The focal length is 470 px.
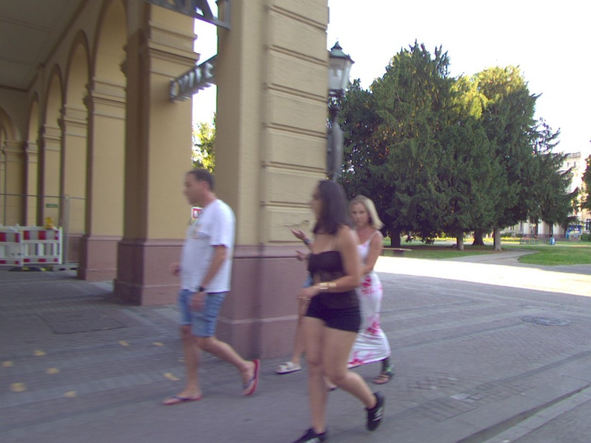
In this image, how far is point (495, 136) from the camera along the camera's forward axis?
30.2 metres

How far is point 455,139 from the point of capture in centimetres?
3009

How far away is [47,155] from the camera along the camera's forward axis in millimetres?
16486

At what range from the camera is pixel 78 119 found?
13941 mm

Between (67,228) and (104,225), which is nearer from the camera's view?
(104,225)

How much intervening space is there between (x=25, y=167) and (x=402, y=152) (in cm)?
2021

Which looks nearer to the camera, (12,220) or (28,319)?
(28,319)

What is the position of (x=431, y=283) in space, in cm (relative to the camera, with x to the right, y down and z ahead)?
(371, 160, 1242)

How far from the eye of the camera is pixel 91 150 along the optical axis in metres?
11.3

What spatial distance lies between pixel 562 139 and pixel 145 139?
3590 cm

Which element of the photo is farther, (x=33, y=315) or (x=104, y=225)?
(x=104, y=225)

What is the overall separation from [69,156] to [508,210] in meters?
31.2

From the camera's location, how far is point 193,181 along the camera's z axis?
3762 millimetres

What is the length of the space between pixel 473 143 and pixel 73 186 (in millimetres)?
24675

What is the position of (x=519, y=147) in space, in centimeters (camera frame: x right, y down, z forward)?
(1638, -521, 3332)

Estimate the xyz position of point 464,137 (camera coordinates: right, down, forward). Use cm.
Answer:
(1131, -537, 3068)

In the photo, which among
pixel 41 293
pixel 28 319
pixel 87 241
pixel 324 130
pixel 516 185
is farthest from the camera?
pixel 516 185

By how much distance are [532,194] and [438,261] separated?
17.3 m

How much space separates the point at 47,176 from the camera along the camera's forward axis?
16495mm

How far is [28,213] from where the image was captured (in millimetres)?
19620

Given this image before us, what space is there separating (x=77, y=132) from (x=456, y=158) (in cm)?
2191

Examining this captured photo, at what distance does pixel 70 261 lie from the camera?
13413 mm

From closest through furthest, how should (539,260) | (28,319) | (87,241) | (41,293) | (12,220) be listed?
(28,319) < (41,293) < (87,241) < (12,220) < (539,260)
